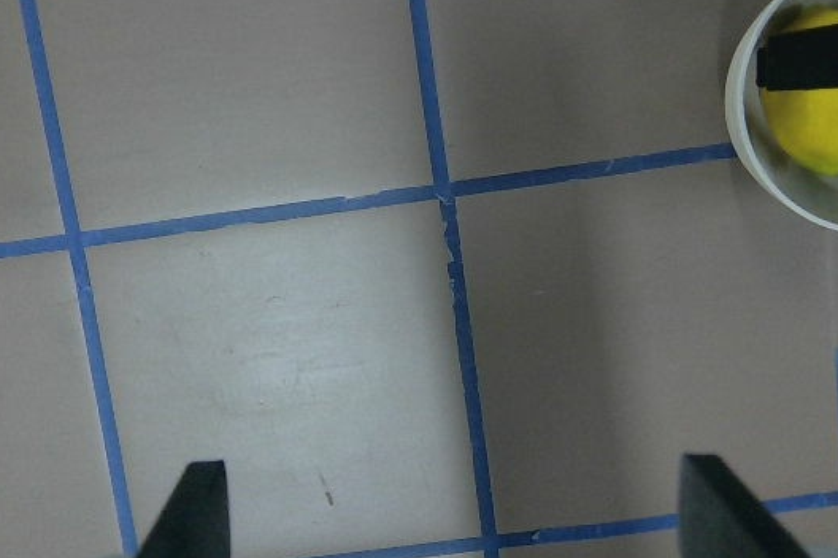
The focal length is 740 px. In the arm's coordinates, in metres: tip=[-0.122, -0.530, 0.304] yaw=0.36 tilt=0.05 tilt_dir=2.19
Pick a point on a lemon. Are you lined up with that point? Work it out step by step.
Lemon: pixel (829, 126)
Going straight down, the gripper lands at: (420, 264)
Offset right in the picture ≈ 0.223 m
Offset up in the picture ≈ 0.082 m
Picture right, in the arm's axes = (cos(yaw), sin(yaw)) = (cos(0.36), sin(0.36)) = (0.936, 0.352)
Picture up, in the arm's axes = (-sin(yaw), cos(yaw)) = (-0.352, 0.936)
Move = offset right × picture right + offset up × picture up = 0.223 × (0.936, 0.352) + 0.082 × (-0.352, 0.936) = (0.180, 0.155) m
New position = tip + move = (-0.122, -0.530) + (0.180, 0.155) = (0.058, -0.375) m
Distance to move = √(0.180² + 0.155²) = 0.238 m
Lined up (within 0.02 m)? 0.238 ≥ 0.02, so no
